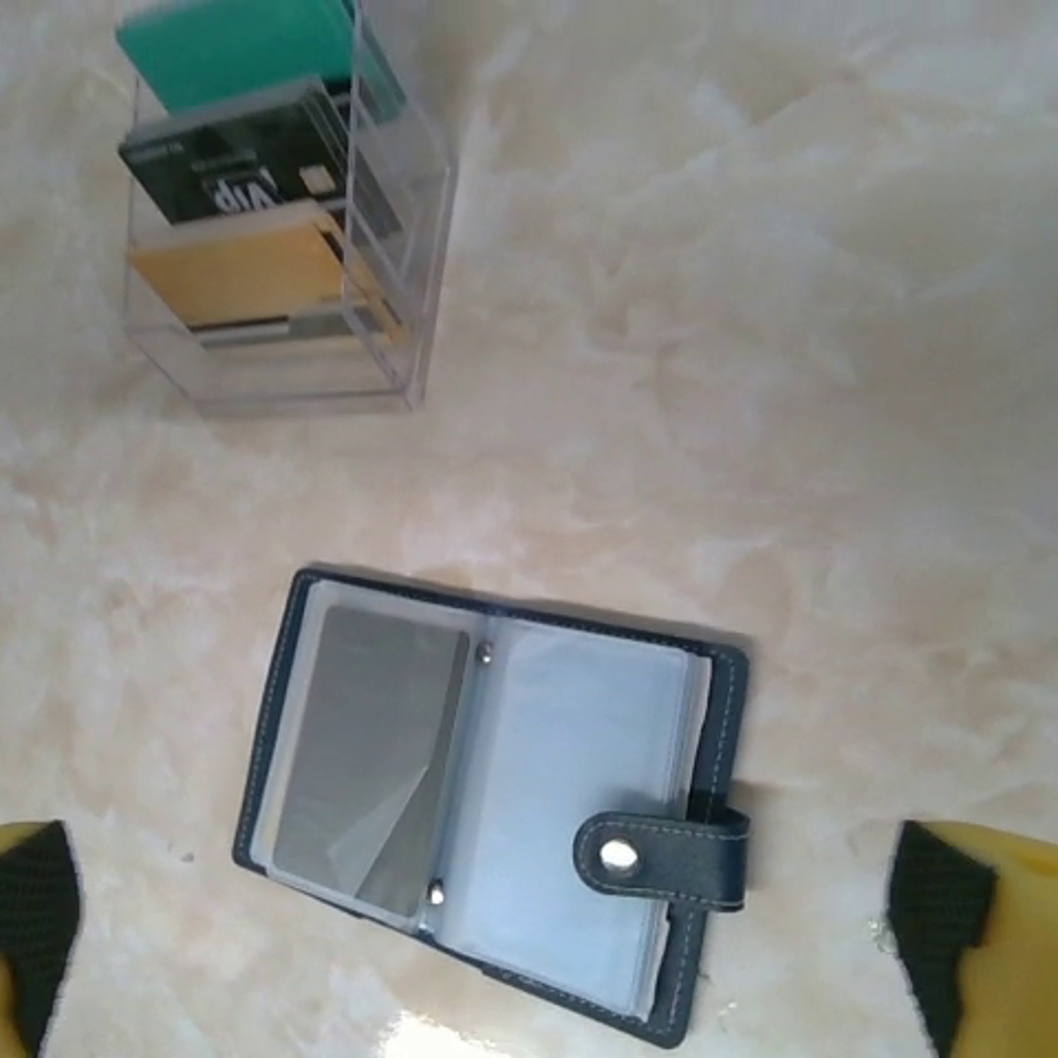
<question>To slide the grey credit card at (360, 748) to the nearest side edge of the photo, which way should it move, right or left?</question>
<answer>left</answer>
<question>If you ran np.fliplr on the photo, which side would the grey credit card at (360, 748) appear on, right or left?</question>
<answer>right</answer>
